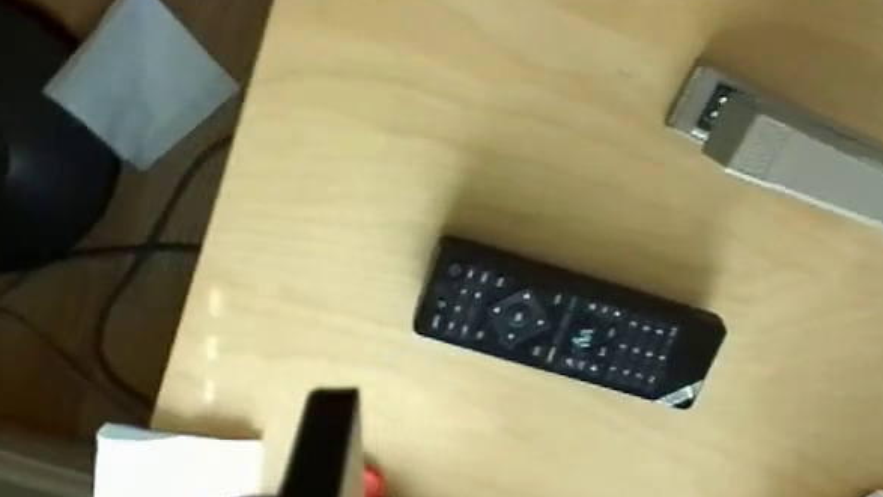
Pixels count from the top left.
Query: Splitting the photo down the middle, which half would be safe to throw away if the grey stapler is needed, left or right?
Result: left
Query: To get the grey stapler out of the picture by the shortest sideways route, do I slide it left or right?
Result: right
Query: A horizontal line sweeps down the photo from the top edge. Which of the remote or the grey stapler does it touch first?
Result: the grey stapler
